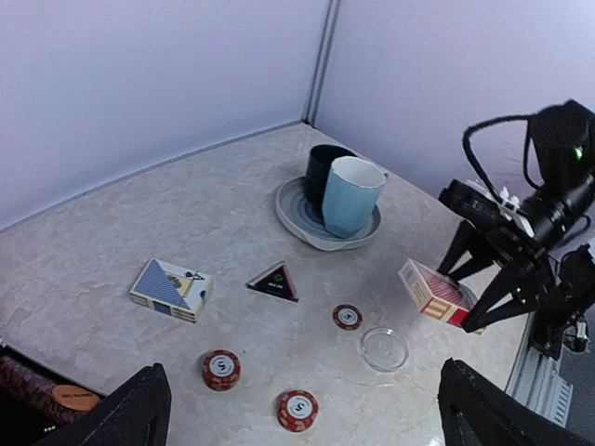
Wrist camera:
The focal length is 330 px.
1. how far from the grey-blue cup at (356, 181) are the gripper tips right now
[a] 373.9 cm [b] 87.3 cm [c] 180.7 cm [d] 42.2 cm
[d]
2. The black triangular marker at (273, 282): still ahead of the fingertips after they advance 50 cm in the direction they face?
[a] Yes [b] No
[b]
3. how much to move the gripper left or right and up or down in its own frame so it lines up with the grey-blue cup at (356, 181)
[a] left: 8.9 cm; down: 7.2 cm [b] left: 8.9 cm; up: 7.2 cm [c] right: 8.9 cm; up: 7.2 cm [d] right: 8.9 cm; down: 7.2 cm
[d]
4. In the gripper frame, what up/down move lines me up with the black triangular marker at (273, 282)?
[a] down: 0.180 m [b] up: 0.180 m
[a]
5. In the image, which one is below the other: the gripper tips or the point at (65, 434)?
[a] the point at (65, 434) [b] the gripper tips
[a]
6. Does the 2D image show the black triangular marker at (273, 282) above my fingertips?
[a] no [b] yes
[b]
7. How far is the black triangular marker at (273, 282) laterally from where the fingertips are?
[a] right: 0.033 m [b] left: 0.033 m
[b]
